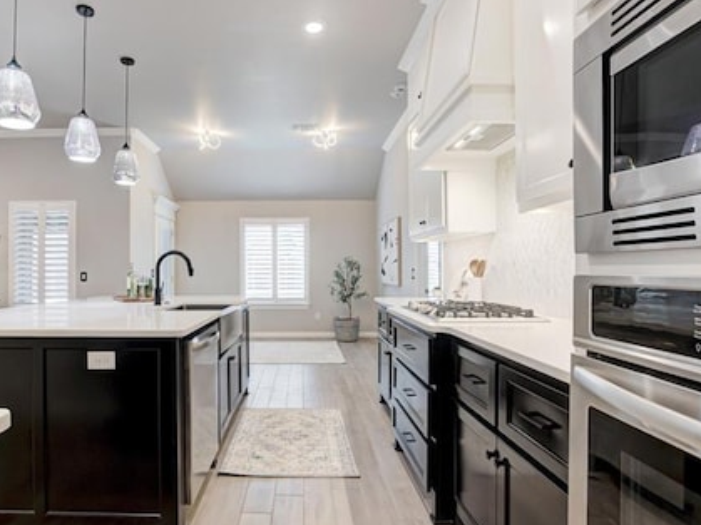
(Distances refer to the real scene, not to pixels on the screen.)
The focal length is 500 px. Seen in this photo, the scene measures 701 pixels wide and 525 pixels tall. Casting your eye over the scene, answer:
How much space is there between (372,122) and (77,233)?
401cm

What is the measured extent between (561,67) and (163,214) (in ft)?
22.4

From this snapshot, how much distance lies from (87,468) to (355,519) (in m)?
1.25

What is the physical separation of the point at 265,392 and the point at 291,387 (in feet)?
1.08

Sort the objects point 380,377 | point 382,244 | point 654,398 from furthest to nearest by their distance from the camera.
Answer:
1. point 382,244
2. point 380,377
3. point 654,398

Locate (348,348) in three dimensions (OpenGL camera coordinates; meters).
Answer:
(-0.06, -1.30, -7.53)

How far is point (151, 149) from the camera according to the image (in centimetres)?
684

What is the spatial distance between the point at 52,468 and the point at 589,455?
204cm

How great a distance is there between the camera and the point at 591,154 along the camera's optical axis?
1039 mm

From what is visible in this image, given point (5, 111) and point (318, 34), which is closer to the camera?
point (5, 111)

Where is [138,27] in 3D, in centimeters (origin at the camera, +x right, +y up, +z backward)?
(-167, 184, -374)

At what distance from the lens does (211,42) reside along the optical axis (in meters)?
4.05

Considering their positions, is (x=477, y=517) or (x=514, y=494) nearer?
(x=514, y=494)

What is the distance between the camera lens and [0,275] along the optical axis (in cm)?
595

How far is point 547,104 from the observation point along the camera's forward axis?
1.94 meters

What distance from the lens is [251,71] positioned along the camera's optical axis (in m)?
4.62

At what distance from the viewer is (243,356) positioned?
4394mm

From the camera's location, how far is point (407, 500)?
8.48 ft

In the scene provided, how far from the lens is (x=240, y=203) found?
28.5ft

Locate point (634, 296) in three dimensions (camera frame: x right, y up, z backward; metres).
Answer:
(0.48, -0.06, -0.92)

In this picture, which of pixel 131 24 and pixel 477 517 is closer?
pixel 477 517

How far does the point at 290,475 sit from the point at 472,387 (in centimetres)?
137

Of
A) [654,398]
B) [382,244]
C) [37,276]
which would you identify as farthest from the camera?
[382,244]
